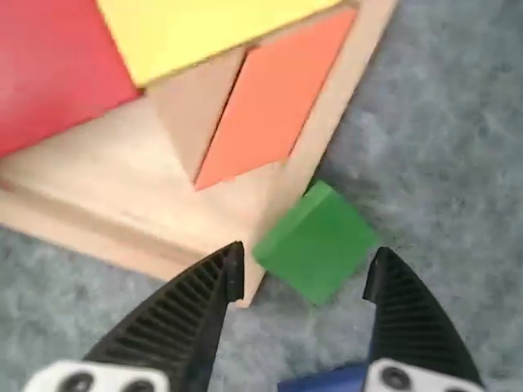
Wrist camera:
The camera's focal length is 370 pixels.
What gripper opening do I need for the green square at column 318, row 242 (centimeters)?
4 cm
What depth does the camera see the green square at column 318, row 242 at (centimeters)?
13 cm
